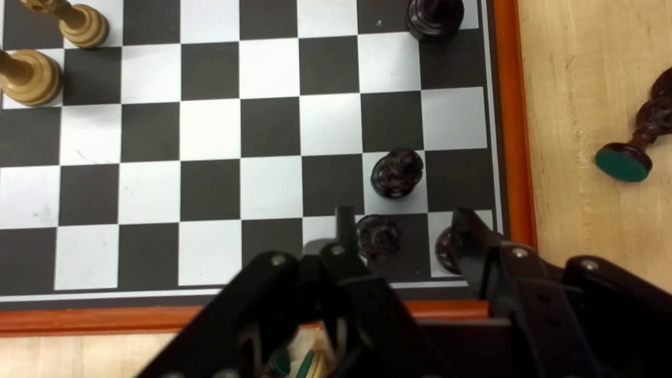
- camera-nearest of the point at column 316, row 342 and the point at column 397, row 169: The point at column 397, row 169.
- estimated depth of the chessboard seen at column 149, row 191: 251 millimetres.
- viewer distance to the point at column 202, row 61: 258 millimetres.
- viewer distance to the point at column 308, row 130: 252 millimetres.
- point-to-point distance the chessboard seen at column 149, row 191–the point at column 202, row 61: 93 millimetres.
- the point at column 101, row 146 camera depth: 255 millimetres.
